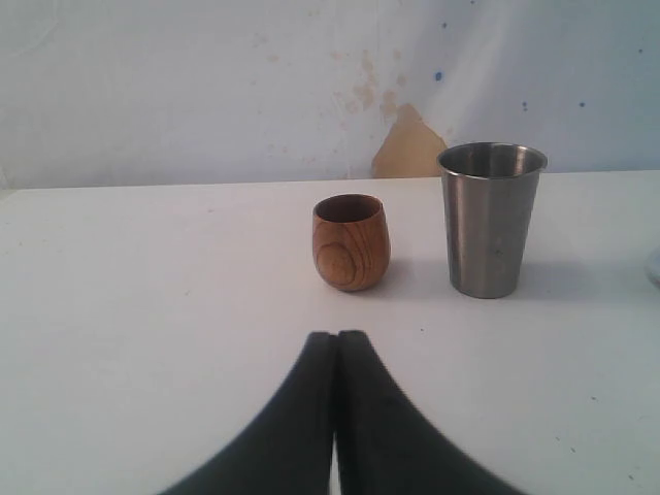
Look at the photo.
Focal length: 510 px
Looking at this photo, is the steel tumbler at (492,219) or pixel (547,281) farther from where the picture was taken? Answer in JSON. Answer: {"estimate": "pixel (547,281)"}
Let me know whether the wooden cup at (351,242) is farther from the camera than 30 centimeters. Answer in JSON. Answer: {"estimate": true}
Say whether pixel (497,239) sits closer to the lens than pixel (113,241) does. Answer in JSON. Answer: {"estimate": true}
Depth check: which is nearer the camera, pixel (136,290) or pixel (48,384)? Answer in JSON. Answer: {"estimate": "pixel (48,384)"}
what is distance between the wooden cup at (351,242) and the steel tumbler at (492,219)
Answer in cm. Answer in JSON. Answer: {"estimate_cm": 11.9}
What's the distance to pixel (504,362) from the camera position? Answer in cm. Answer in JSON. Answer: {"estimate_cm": 38.9}
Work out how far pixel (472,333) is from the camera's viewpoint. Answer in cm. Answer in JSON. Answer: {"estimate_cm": 42.1}
